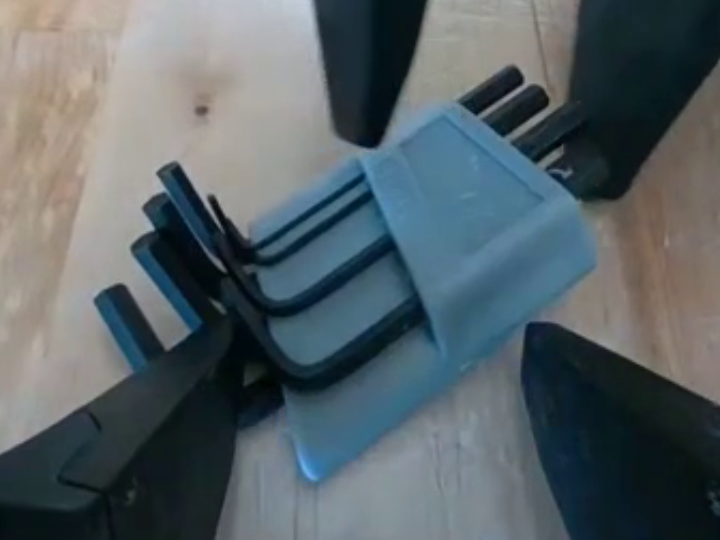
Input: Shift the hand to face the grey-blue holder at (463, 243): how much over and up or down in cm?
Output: Right 1.0 cm and up 1.9 cm
